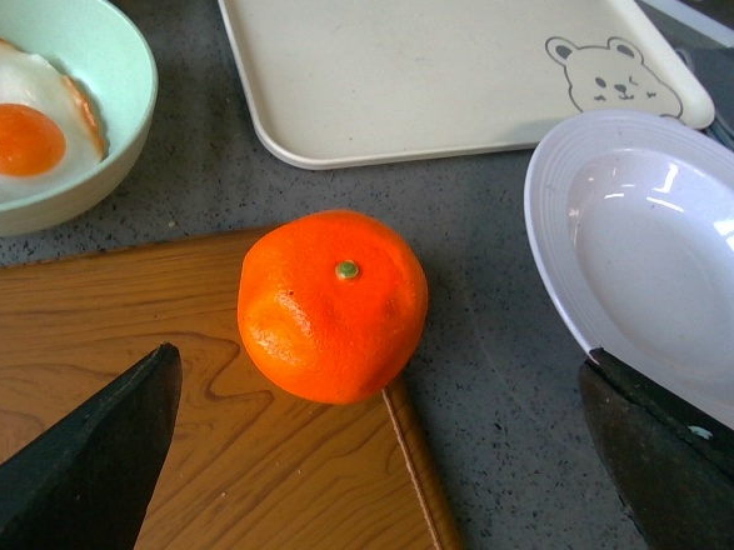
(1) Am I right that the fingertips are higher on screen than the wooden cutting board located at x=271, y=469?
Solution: Yep.
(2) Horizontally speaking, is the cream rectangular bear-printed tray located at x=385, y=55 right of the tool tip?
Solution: Yep.
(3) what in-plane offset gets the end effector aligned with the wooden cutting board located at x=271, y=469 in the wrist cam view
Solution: Left 32 mm, then down 96 mm.
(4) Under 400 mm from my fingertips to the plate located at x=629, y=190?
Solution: Yep.
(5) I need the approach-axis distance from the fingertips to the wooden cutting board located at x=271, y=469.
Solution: 47 mm.
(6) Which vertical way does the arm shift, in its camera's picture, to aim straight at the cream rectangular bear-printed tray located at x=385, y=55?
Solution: Up.
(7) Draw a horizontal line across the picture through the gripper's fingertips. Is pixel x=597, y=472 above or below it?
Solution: Below.
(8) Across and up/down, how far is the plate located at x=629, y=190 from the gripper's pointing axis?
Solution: Right 179 mm, then down 51 mm.
